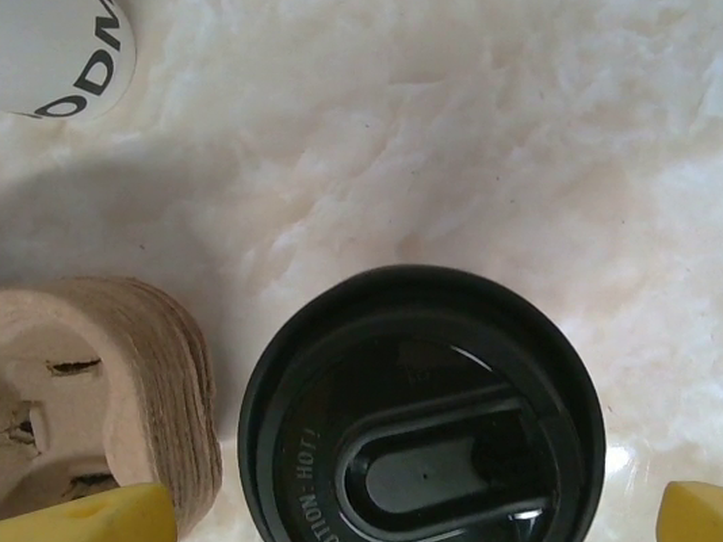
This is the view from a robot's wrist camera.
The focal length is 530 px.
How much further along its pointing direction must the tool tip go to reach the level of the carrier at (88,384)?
about 10.1 cm
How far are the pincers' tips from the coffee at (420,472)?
about 2.0 cm
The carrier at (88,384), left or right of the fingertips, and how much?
12.4 cm left
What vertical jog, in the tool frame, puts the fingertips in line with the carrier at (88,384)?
4.1 cm down
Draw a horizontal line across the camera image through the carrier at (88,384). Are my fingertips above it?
no
